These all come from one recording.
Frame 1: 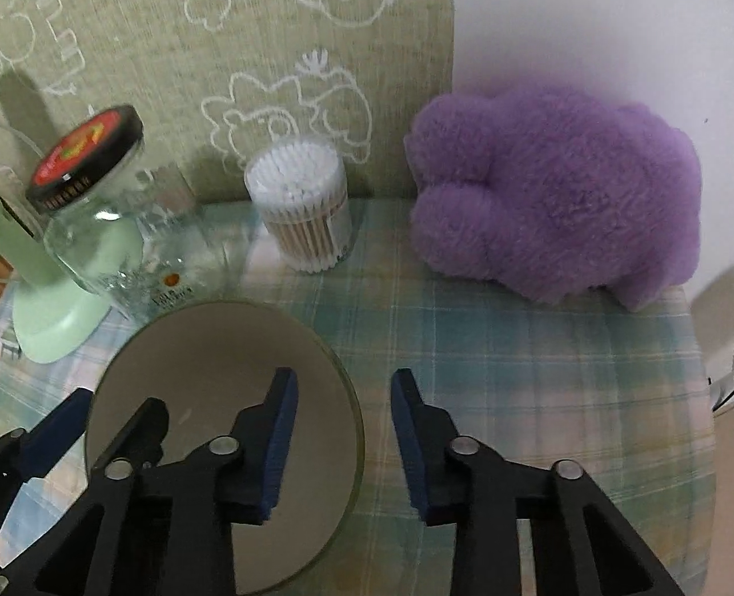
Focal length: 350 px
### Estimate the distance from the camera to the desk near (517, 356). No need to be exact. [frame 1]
20 centimeters

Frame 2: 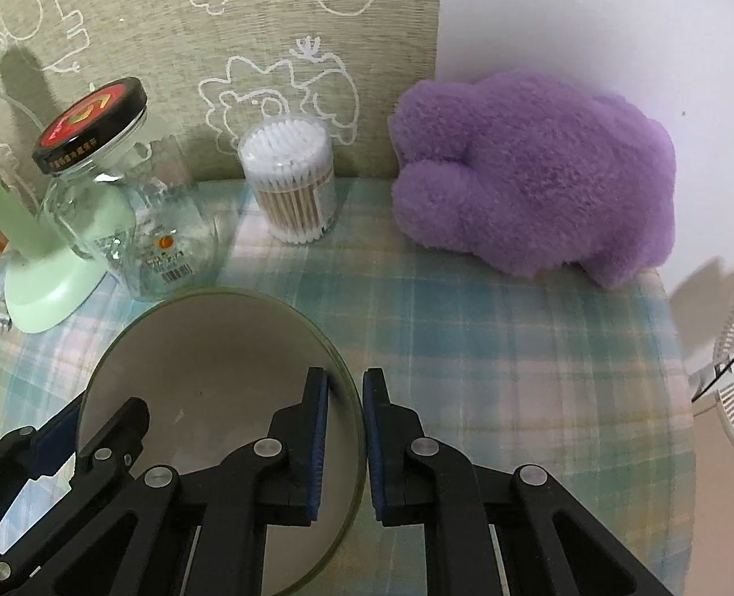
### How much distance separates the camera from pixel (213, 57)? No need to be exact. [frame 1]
18 centimeters

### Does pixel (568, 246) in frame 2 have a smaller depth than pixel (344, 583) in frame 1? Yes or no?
no

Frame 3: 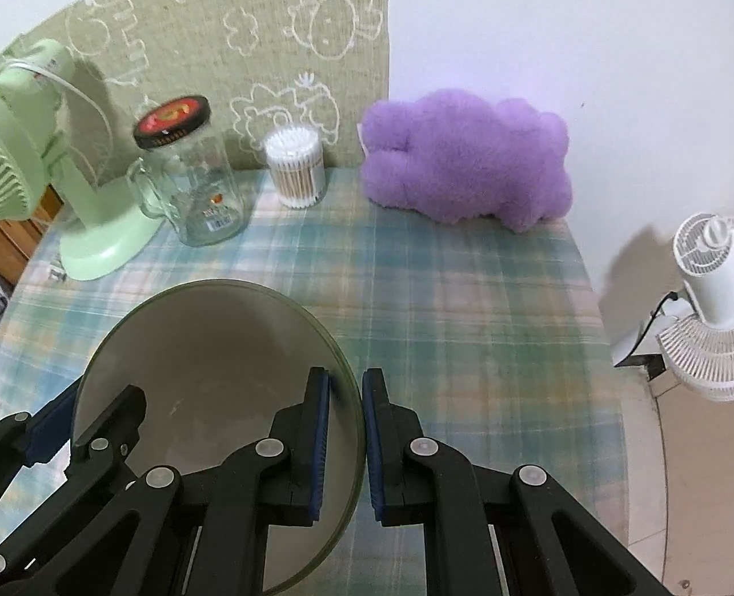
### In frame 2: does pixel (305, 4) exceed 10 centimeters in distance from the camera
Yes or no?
yes

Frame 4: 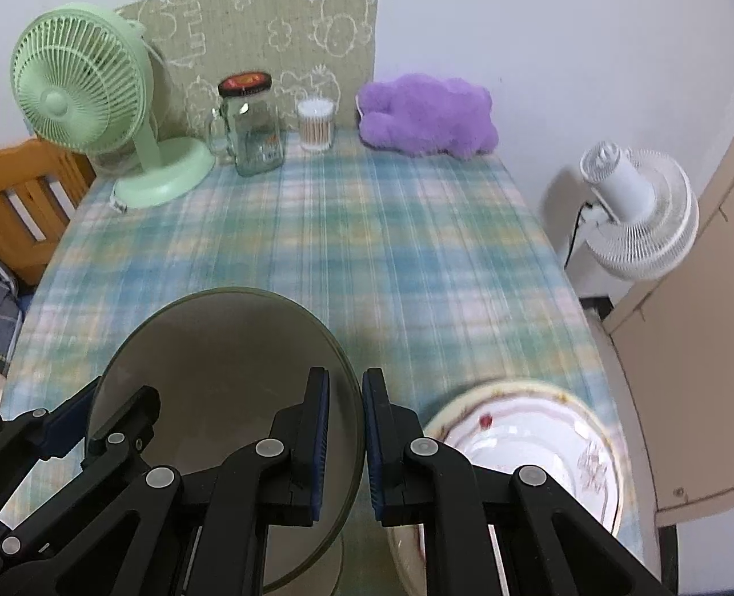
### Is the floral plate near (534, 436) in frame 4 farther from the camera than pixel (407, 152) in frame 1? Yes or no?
yes

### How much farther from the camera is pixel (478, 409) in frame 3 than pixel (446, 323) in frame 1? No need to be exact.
4 centimeters

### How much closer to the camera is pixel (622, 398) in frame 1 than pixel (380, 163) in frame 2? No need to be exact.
10 centimeters

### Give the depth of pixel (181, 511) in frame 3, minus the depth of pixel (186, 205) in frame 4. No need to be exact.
-37 centimeters

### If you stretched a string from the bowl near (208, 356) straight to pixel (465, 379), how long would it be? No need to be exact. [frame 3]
19 centimeters

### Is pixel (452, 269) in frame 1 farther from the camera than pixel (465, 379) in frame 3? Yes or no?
no

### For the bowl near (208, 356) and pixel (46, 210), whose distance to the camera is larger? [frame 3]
pixel (46, 210)

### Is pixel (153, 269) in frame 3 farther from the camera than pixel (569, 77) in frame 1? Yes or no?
yes

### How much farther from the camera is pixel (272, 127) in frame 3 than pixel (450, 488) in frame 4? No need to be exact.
30 centimeters

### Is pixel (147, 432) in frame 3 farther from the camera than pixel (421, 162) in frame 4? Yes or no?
no

